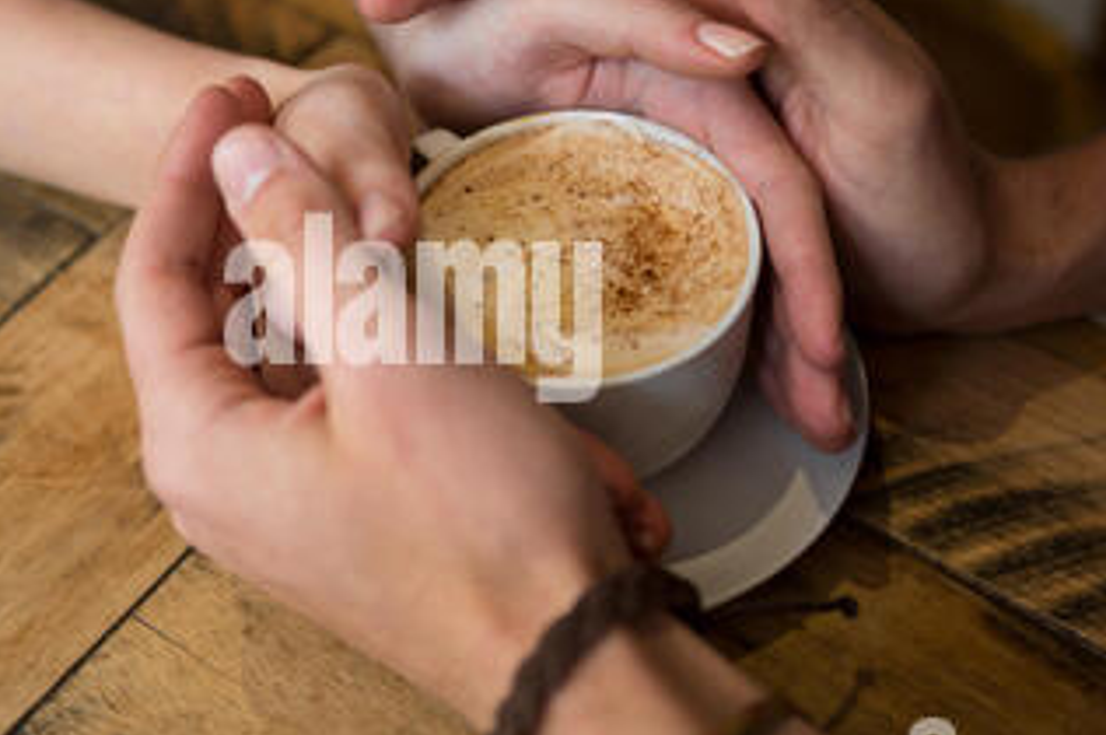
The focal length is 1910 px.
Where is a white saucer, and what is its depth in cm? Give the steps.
Location: (754, 495)
Edges: (680, 572), (866, 372)
Span in the image = sqrt((866 - 680)^2 + (572 - 372)^2) = 273 px
True span ≈ 7.8 cm
Depth = focal length * true span / span in the image = 1910 * 7.8 / 273 = 54.6 cm
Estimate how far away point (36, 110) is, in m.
0.637
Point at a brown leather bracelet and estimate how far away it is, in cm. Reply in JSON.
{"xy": [561, 659], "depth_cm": 46.8}
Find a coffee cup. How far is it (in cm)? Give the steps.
Location: (691, 365)
Edges: (551, 113), (705, 432)
Span in the image = sqrt((705 - 551)^2 + (432 - 113)^2) = 354 px
True span ≈ 9.6 cm
Depth = focal length * true span / span in the image = 1910 * 9.6 / 354 = 51.8 cm
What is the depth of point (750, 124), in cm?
58.5
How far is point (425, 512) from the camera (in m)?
0.478
